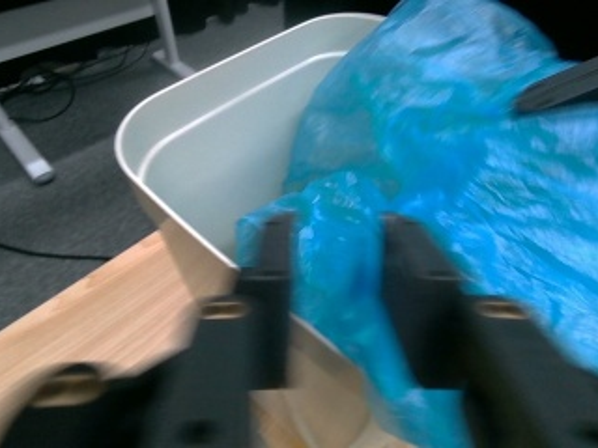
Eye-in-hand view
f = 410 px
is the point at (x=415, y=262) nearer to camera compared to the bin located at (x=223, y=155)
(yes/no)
Yes
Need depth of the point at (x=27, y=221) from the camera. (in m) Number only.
1.281
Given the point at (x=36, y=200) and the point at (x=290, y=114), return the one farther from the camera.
point at (x=36, y=200)
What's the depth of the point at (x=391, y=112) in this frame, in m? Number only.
0.175
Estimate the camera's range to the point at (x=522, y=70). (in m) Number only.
0.176
